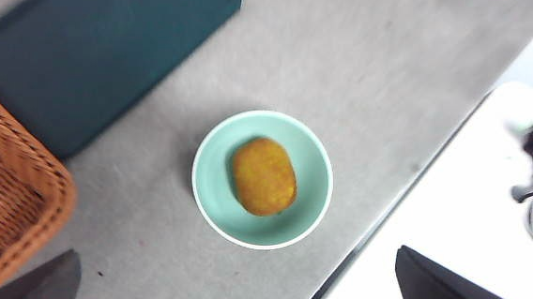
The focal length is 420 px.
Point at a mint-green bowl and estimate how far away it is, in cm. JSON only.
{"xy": [211, 205], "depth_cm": 39.4}
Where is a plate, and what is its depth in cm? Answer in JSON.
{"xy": [102, 36], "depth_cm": 44.2}
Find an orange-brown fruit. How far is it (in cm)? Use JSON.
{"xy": [263, 175], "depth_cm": 37.3}
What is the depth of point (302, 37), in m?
0.464
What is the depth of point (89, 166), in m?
0.407
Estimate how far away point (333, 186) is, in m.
0.421
